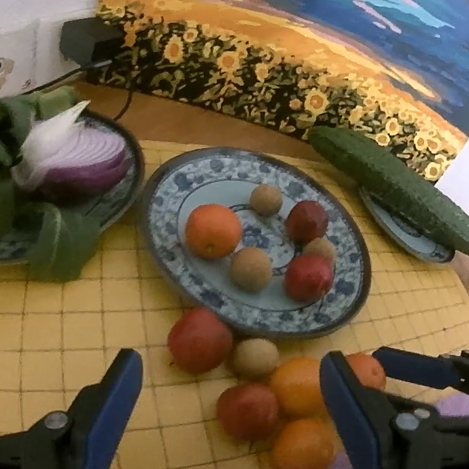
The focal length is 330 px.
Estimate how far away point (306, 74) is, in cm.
31.4
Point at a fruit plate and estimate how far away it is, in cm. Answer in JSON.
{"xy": [211, 175], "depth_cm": 26.2}
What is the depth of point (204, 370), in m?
0.157
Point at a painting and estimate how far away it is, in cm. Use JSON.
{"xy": [391, 23], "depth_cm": 24.5}
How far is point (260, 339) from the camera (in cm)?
17.3
